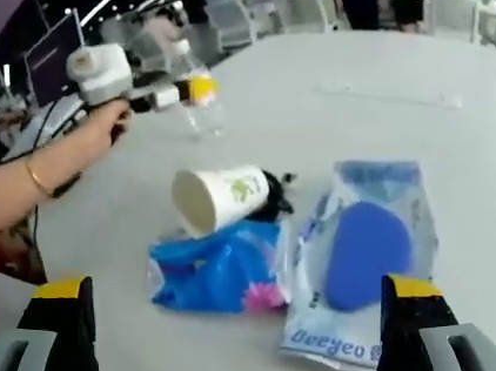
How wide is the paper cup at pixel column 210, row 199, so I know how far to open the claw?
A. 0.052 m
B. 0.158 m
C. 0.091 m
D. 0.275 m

A

